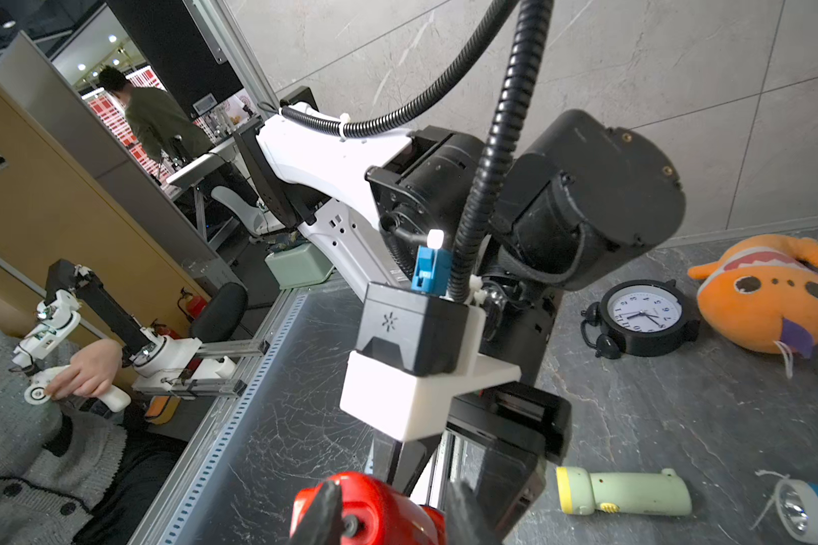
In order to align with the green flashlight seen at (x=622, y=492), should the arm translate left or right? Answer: Right
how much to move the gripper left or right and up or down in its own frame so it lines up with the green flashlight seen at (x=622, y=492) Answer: Right 239 mm; down 245 mm
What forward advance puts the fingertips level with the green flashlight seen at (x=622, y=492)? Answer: 178 mm
